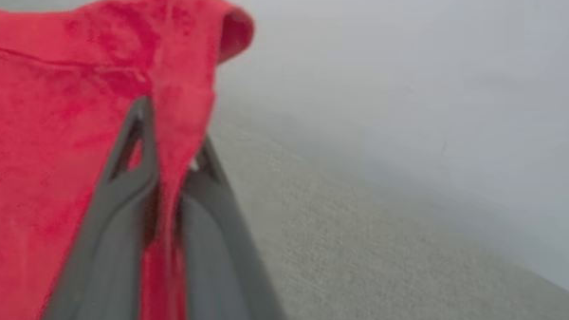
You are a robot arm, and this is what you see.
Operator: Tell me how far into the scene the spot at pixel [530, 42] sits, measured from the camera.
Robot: ~433 millimetres.
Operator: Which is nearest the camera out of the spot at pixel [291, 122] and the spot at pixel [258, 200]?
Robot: The spot at pixel [258, 200].
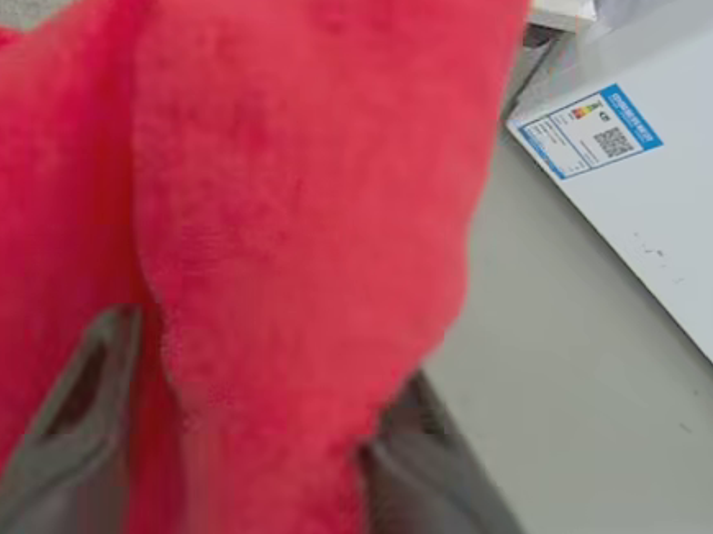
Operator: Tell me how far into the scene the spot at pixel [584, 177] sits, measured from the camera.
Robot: ~761 millimetres.
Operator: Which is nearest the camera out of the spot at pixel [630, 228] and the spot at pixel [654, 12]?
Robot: The spot at pixel [654, 12].
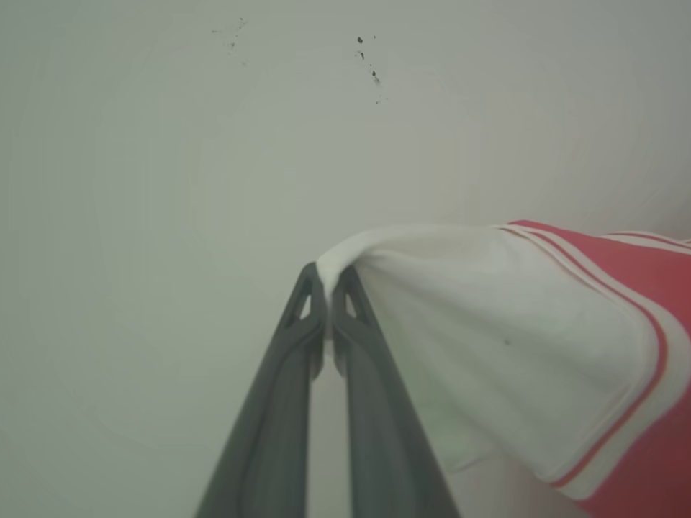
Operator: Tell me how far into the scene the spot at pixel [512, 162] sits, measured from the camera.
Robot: ~297 millimetres.
